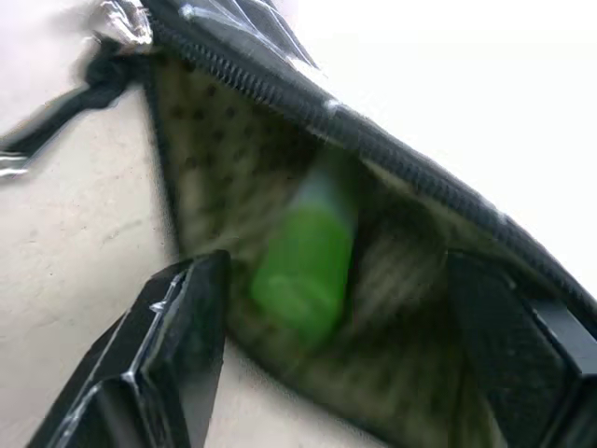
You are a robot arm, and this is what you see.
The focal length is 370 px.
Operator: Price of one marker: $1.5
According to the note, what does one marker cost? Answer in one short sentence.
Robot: One marker costs $1.5.
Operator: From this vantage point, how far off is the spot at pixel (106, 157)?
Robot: about 165 millimetres
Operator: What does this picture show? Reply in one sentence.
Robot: A blurry close-up shows a green, cylindrical object with a greyish end inside an open zippered pouch, with dark gripper fingers at the lower edges.
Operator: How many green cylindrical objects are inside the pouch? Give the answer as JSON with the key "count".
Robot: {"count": 1}
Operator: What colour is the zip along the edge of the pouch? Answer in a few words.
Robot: Black or dark grey
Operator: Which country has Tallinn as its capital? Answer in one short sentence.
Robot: Tallinn is the capital of Estonia.
